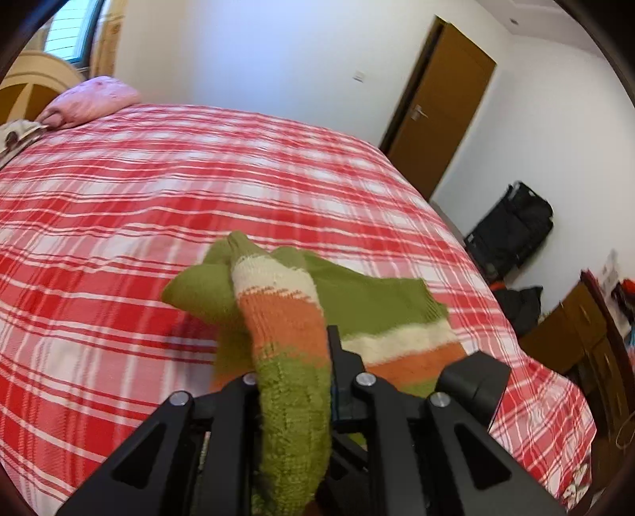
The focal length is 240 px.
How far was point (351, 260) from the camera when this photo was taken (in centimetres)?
37.1

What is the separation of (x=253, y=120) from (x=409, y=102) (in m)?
1.698

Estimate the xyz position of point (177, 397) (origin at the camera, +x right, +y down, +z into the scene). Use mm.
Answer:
(-45, 43, 65)

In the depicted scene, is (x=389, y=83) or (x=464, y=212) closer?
(x=389, y=83)

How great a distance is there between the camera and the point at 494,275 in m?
1.505

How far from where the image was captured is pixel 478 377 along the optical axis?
70 mm

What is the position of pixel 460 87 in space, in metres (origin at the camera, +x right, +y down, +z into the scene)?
(1.486, -1.815, 1.538)

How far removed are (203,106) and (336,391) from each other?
1.394 meters

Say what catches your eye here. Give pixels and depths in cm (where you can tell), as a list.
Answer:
- black bag [512,226]: 140.0 cm
- brown door [441,103]: 168.4 cm
- pink pillow [91,99]
- red plaid bedspread [158,190]: 35.1 cm
- wooden cabinet [575,325]

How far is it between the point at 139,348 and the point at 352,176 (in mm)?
649

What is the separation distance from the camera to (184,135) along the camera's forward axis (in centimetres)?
57.9

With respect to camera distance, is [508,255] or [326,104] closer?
[508,255]

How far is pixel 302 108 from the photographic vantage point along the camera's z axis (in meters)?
1.799

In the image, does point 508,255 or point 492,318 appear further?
point 508,255

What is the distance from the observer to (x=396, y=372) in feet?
0.719

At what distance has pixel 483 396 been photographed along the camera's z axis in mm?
66

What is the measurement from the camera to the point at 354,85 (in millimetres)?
1669

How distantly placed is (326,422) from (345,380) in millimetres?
18
